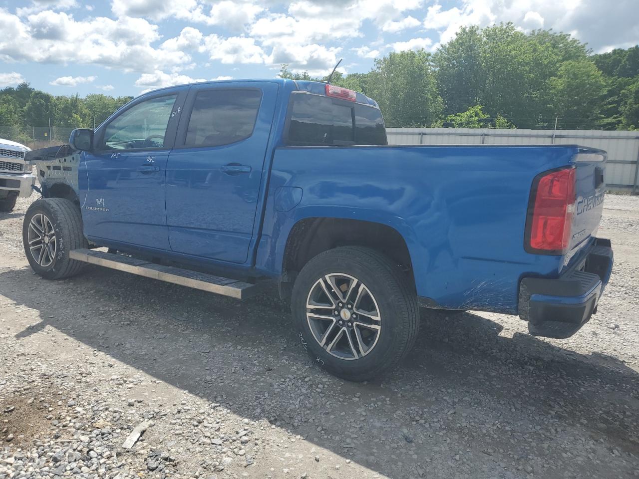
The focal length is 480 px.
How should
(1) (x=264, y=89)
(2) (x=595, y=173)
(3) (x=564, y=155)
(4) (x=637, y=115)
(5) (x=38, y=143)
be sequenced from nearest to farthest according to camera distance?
1. (3) (x=564, y=155)
2. (2) (x=595, y=173)
3. (1) (x=264, y=89)
4. (5) (x=38, y=143)
5. (4) (x=637, y=115)

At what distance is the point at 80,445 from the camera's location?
2516mm

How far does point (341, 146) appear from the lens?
3.14 metres

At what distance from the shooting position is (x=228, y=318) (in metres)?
4.40

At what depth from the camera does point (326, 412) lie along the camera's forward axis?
2.88 meters

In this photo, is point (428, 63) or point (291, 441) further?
point (428, 63)

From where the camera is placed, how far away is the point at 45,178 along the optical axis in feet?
18.7

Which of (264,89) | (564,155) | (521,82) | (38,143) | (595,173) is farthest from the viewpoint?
(521,82)

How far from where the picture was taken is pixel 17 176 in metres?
9.21

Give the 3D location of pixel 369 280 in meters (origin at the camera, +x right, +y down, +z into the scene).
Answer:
(0.32, 0.26, 3.01)

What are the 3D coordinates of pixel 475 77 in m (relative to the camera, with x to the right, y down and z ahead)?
(17.62, -18.35, 54.28)

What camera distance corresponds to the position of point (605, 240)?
380cm

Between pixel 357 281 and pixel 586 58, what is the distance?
219ft

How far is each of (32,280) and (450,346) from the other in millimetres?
4568

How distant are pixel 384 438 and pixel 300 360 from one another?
1071mm

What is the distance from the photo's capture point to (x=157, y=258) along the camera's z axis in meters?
4.69

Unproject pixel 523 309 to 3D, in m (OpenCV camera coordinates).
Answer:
(1.10, 0.38, 2.59)

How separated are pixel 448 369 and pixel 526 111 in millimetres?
53442

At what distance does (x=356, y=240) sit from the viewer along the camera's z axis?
135 inches

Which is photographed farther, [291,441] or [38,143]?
[38,143]

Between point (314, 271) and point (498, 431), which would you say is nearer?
point (498, 431)

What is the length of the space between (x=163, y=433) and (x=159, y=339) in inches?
53.4

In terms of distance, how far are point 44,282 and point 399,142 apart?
649 inches
